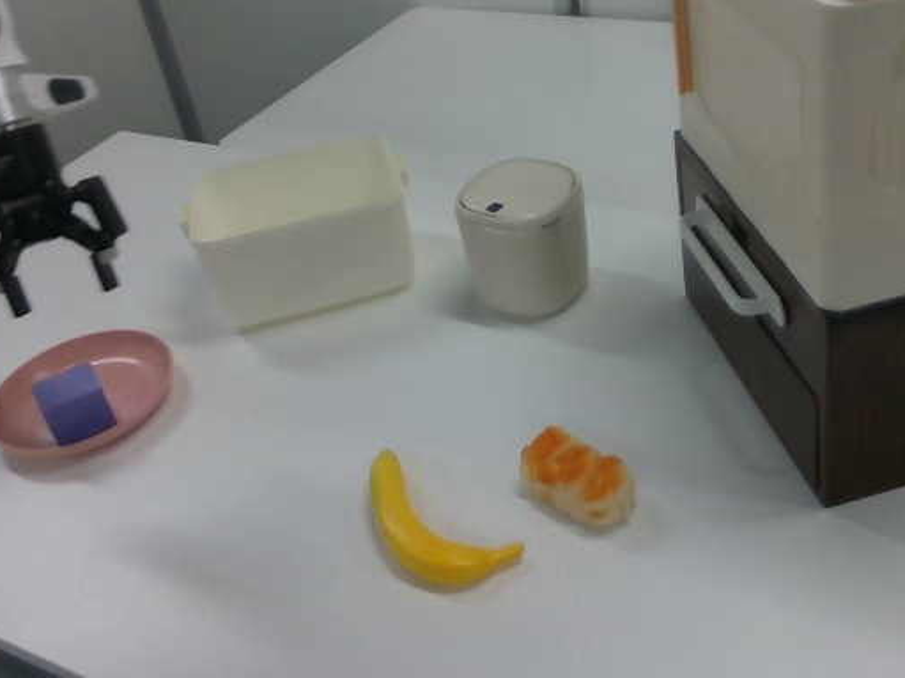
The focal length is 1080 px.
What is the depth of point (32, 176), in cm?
96.4
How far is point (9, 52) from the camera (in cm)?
95.8
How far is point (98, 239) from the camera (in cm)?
99.1
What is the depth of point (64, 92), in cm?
98.8
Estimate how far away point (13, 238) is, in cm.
99.2
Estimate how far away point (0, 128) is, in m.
0.956
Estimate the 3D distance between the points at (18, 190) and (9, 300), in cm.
10.7
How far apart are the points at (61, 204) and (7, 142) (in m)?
0.070
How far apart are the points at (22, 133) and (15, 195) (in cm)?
6.1
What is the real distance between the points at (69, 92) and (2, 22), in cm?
8.1
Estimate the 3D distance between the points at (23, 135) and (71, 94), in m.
0.059
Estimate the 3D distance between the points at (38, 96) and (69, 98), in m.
0.029
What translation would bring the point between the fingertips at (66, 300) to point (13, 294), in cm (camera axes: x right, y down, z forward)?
-4.6, -0.5, -0.8
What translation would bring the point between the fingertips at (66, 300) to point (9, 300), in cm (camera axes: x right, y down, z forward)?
-4.9, 0.0, -0.8
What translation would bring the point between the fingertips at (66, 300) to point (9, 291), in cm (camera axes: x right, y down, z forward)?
-4.8, -0.9, -1.0
